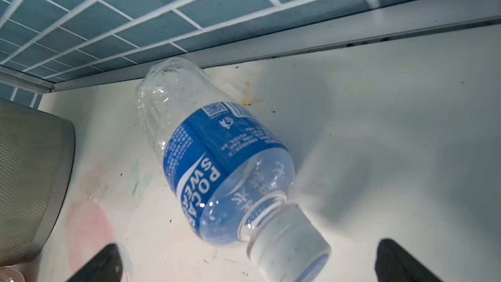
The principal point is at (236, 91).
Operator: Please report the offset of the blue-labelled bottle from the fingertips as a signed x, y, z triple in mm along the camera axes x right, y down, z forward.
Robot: (-7, -27, 21)
